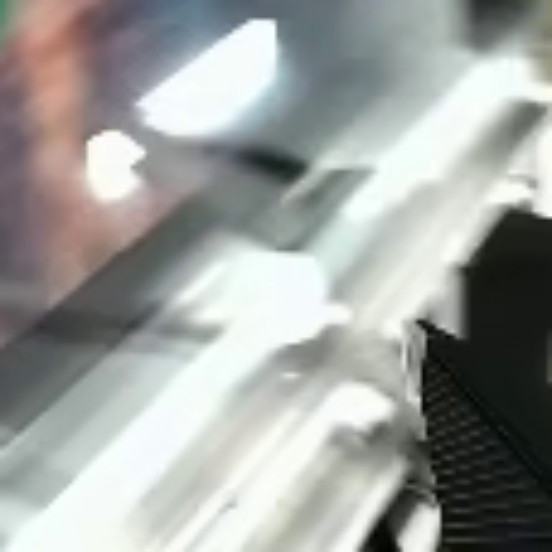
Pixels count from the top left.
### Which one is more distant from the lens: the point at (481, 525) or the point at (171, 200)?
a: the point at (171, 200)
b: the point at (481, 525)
a

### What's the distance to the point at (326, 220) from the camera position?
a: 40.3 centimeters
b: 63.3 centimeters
b

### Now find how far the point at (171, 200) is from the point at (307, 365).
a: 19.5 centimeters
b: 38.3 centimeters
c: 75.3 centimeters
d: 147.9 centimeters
a

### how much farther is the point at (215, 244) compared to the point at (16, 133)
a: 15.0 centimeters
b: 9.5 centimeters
a

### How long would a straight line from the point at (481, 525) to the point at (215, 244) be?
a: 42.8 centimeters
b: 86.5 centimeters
a

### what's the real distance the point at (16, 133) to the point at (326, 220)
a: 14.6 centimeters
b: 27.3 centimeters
b

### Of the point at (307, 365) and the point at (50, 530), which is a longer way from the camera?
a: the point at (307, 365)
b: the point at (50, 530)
a

